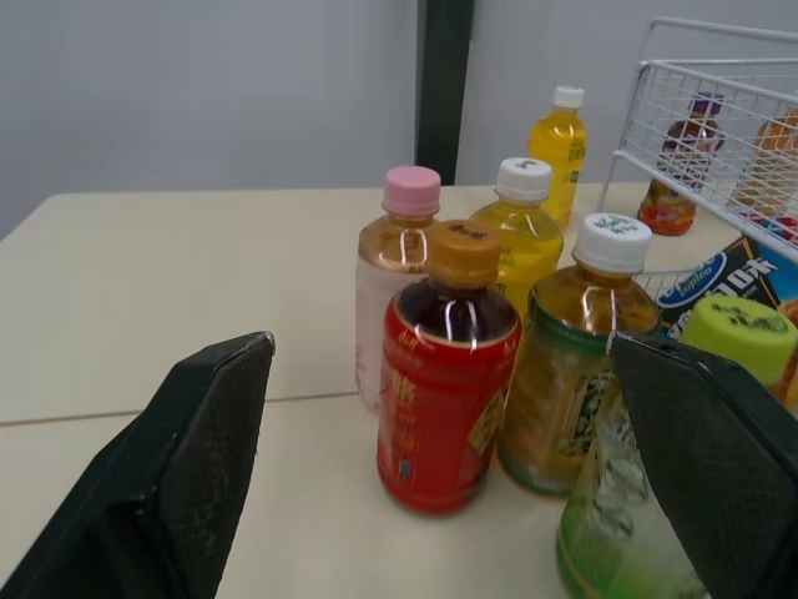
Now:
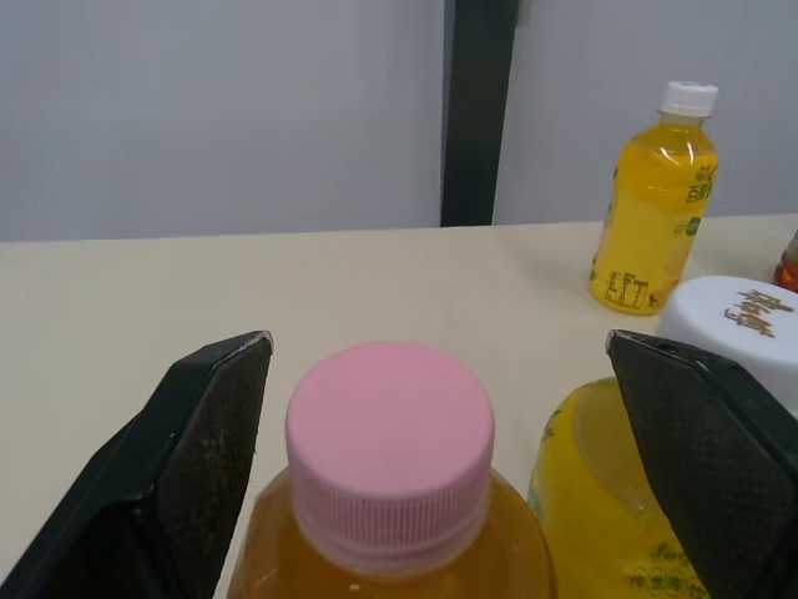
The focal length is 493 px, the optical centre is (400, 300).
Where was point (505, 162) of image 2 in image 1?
[463, 141]
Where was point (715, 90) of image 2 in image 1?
[582, 91]
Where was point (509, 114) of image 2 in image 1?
[466, 103]
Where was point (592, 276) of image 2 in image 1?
hidden
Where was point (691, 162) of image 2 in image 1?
[571, 136]
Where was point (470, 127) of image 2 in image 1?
[437, 113]
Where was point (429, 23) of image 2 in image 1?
[407, 34]
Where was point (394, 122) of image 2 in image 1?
[380, 108]
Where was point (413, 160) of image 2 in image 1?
[394, 137]
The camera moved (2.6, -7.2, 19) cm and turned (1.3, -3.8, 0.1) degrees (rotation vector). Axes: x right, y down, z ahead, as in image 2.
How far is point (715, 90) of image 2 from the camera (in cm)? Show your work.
Same point in image 1: (582, 91)
Lens distortion: small
Corrected for the turn = (582, 91) rotated by (-1.3, 3.8, -0.1) degrees = (618, 98)
Shift in x = 618 − 715 = -97 px
Pixels from centre = 618 − 400 = 218 px
Depth = (focal length × move right − pixels from centre × move ahead) ÷ shift = (493 × 2.6 − 218 × 19) ÷ (-97) = (1281.8 − 4142) ÷ (-97) = -2860.2 ÷ (-97) = 29.5 cm
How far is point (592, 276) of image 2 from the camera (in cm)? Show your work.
Same point in image 1: hidden, so can't triangulate
Depth ≈ 38.0 cm
